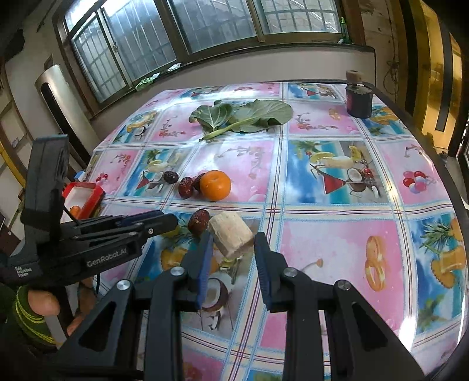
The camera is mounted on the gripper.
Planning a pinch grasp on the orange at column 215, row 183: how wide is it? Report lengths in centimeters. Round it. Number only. 4
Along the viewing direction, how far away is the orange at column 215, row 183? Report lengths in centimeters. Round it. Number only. 20
